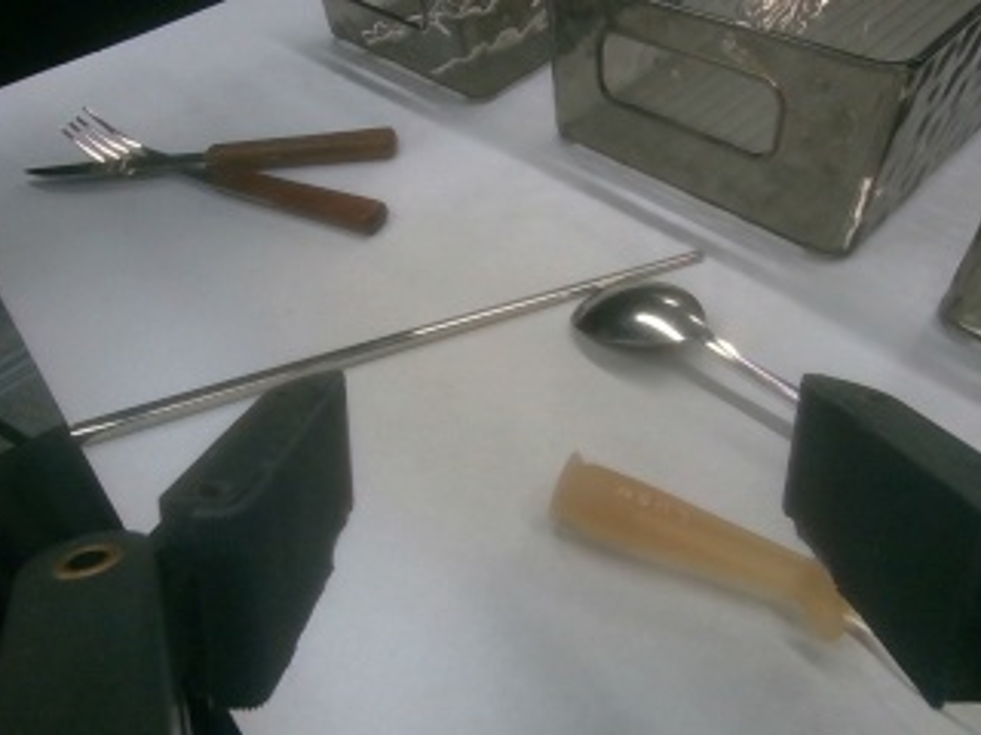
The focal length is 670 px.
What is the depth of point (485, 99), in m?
0.36
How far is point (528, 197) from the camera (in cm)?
29.7
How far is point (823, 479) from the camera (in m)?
0.09
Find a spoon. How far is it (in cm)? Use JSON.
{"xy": [642, 313], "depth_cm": 23.4}
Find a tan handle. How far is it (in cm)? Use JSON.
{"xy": [614, 509], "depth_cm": 18.1}
